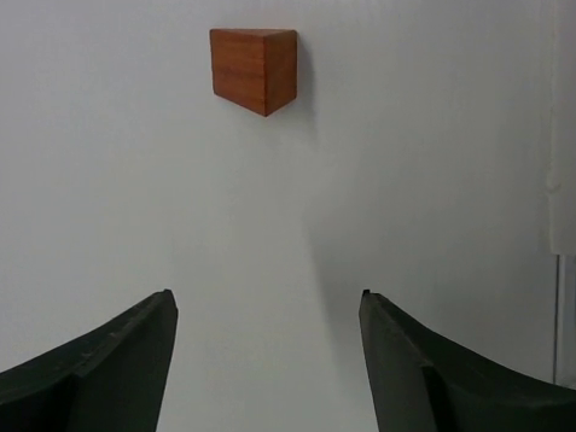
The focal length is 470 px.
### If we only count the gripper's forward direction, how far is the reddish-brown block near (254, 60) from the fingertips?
8.9 centimetres

